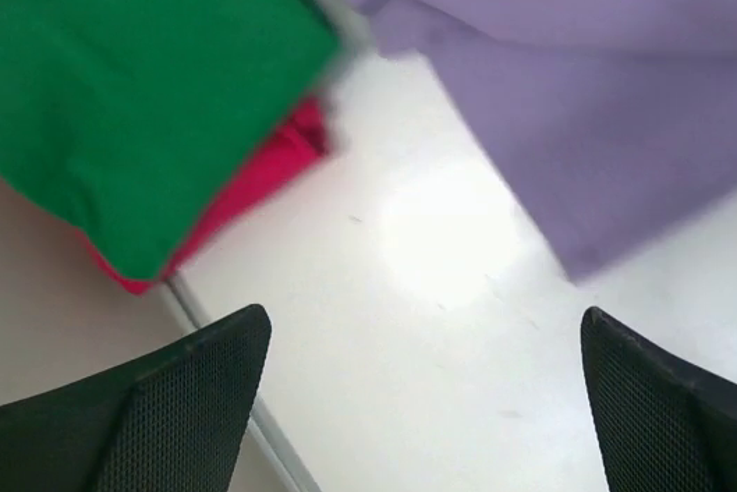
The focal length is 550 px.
Q1. In the left-right direction, how far is the red shirt located at (269,172) from the fingers? [m]
A1. 0.105 to the left

Q2. 0.3 meters forward along the gripper axis — would that still leave it short of the green shirt located at (149,81)? (Y/N)
A2. N

Q3. Tell me whether the green shirt located at (149,81) is left or right of the end effector.
A3. left

Q4. Along the tool's pointing axis, how far past the tip is the red shirt located at (269,172)? [m] Leave out the unit.
A4. 0.176

